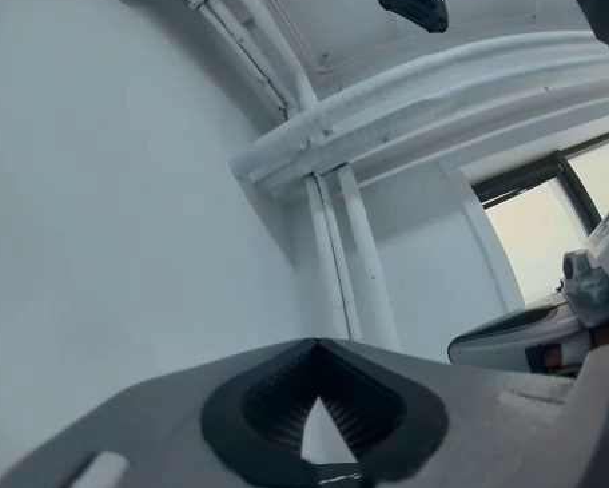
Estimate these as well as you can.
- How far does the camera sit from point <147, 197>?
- Approx. 53.3 centimeters
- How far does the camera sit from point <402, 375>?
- Approx. 6.6 centimeters
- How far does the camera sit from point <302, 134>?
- Approx. 83.2 centimeters
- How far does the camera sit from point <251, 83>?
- Approx. 137.5 centimeters
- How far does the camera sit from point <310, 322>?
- Approx. 105.3 centimeters
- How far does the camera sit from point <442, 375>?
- Approx. 6.1 centimeters
